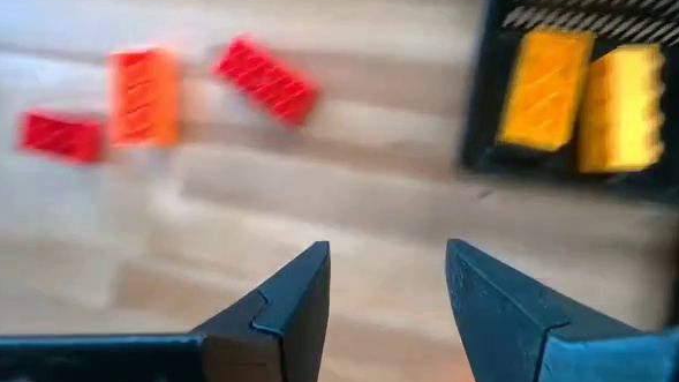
Q1. What depth would a depth sensor at the camera report for the surface at [347, 32], in meters?
A1. 0.260 meters.

Q2. Could you work out the distance between the yellow block seen at [620, 107] and the orange block seen at [544, 88], in meters?
A2. 0.041 meters.

Q3. Which lies at a shorter distance from the camera: the surface at [284, 90] or the yellow block seen at [620, 107]?
A3. The yellow block seen at [620, 107].

Q4. From this vantage point, how far off is the orange block seen at [544, 88], in meters?
A4. 0.215 meters.

Q5. Let me know the depth of the surface at [427, 266]. Report lengths in meters.
A5. 0.251 meters.

